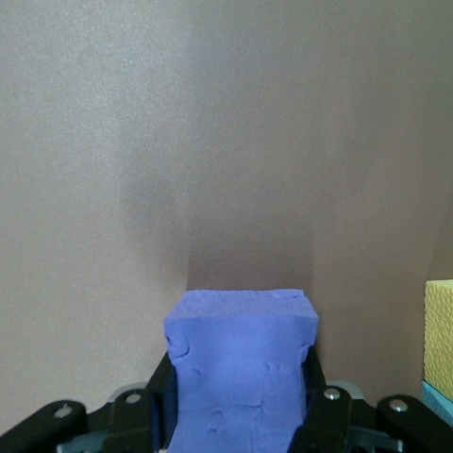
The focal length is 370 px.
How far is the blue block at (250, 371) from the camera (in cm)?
13.6
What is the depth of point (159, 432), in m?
0.118
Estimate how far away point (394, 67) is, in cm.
20.0
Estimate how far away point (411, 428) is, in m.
0.096
